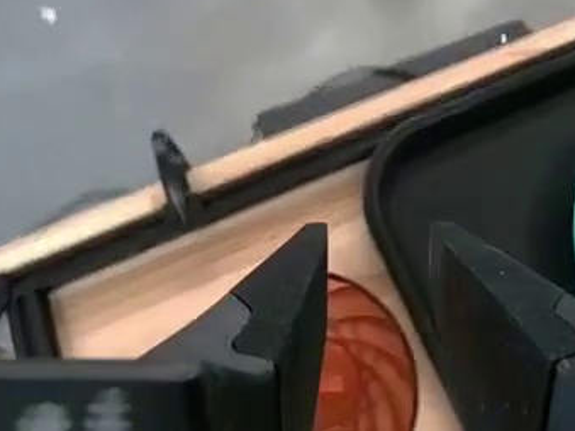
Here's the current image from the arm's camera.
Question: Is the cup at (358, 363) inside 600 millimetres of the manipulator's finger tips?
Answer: yep

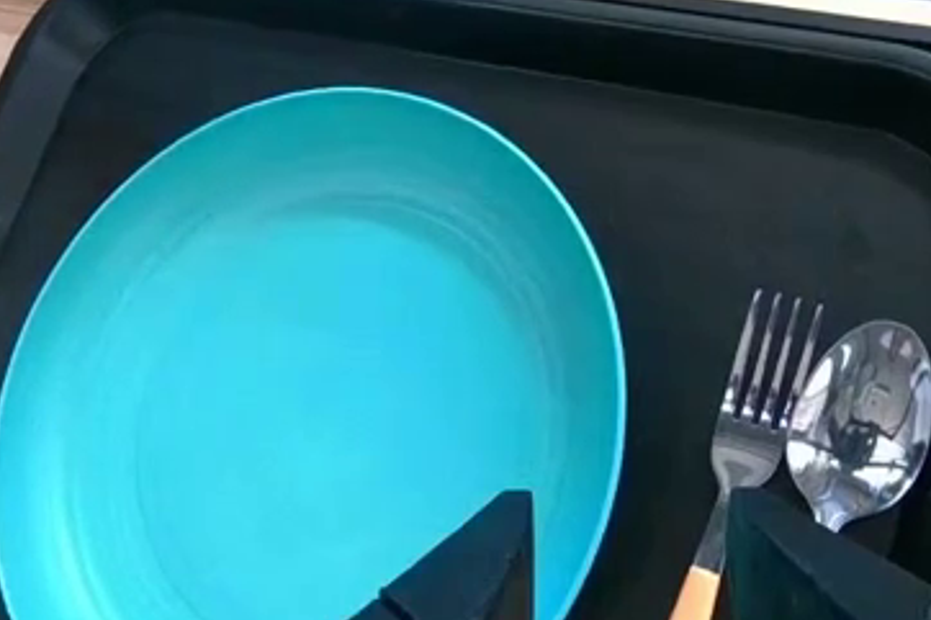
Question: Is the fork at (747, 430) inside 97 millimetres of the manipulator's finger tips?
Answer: nope

